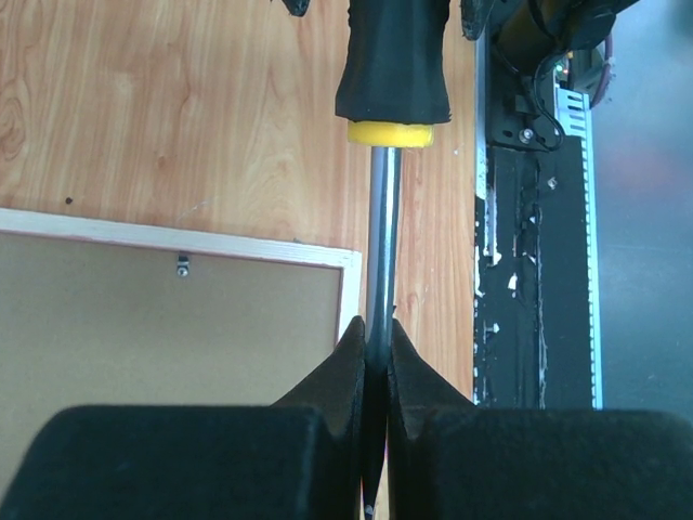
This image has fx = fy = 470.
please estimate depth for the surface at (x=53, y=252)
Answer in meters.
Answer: Depth: 0.329 meters.
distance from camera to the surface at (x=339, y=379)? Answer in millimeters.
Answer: Somewhere near 91 millimeters.
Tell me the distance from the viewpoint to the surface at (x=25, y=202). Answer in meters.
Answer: It's about 0.339 meters away.
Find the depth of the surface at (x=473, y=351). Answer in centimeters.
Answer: Close to 39.2 centimeters.
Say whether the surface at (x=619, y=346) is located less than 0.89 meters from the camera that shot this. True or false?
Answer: true
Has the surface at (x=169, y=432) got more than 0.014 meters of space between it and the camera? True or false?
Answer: true
